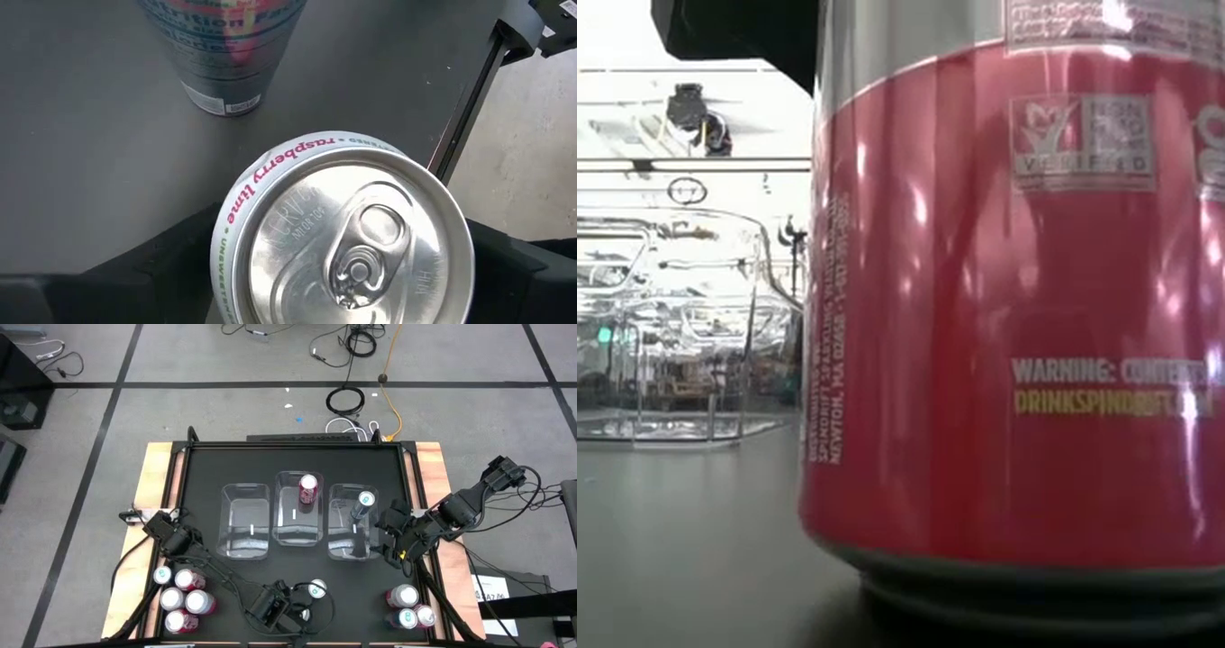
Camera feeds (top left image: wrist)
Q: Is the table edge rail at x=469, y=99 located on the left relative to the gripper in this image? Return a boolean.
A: false
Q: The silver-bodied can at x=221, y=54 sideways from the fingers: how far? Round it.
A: left 3 cm
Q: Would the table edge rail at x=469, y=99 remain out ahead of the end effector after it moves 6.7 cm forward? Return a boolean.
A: true
